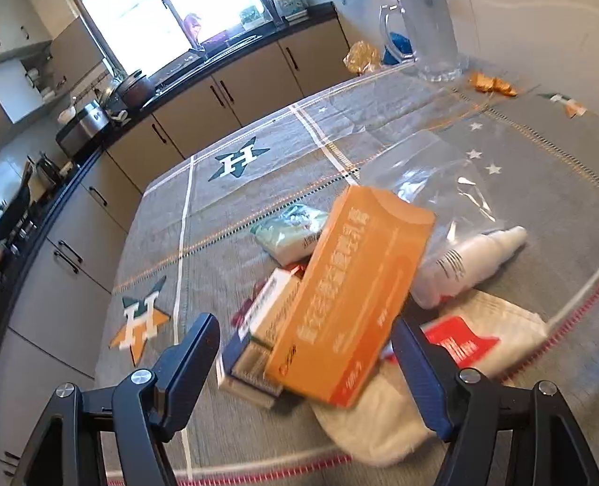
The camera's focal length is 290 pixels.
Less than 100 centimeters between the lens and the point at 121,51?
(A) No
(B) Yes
(A)
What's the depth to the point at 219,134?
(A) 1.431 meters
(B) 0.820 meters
(A)
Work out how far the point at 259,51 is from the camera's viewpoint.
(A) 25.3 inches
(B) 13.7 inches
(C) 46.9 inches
(C)
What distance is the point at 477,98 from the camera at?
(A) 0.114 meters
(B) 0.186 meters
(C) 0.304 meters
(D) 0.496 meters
(C)
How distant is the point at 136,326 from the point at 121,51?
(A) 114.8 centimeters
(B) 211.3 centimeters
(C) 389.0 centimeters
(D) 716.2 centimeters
(B)
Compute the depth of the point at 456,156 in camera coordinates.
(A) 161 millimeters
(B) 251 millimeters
(B)
